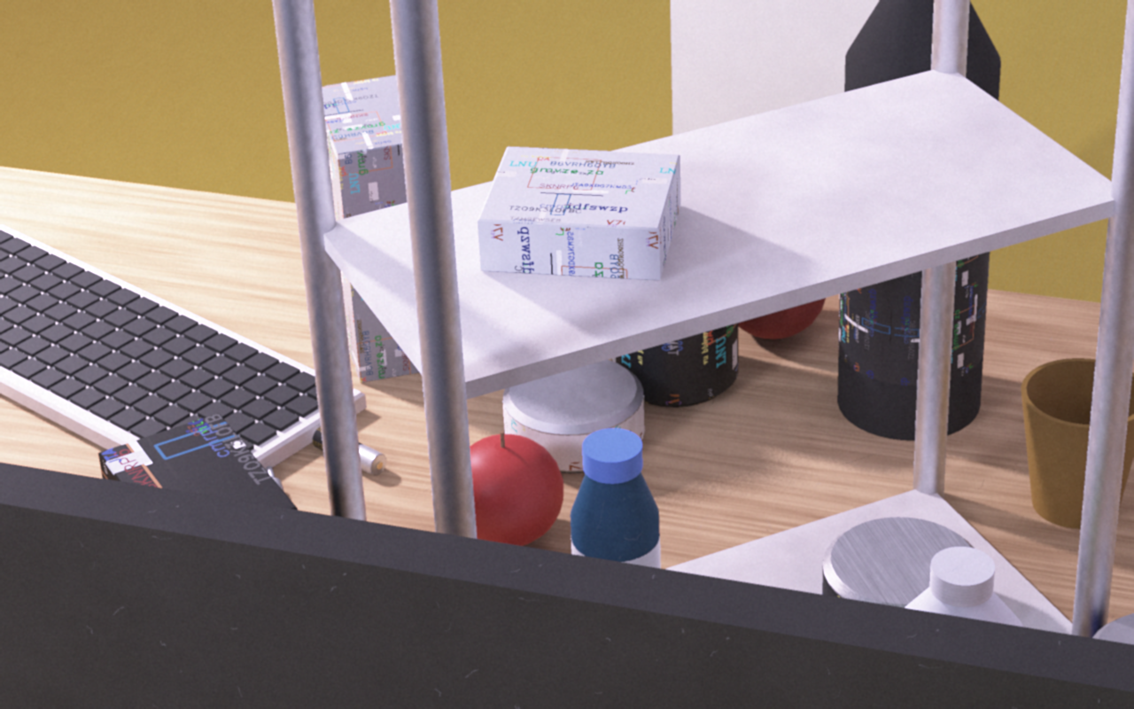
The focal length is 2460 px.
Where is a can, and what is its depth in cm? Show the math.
Location: (575, 409)
Edges: (523, 436), (643, 402)
Size in pixels = √((643 - 523)² + (436 - 402)²) = 125 px
Real size ≈ 7.6 cm
Distance from the camera = focal length × real size / size in pixels = 2460 × 7.6 / 125 = 149.6 cm
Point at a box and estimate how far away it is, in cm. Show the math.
Location: (580, 214)
Edges: (483, 207), (676, 218)
Size in pixels = √((676 - 483)² + (218 - 207)²) = 193 px
Real size ≈ 9.0 cm
Distance from the camera = focal length × real size / size in pixels = 2460 × 9.0 / 193 = 114.7 cm
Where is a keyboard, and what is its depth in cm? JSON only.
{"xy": [138, 360], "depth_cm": 157.2}
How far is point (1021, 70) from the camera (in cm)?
401.4
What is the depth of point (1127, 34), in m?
1.117
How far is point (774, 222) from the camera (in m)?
1.155
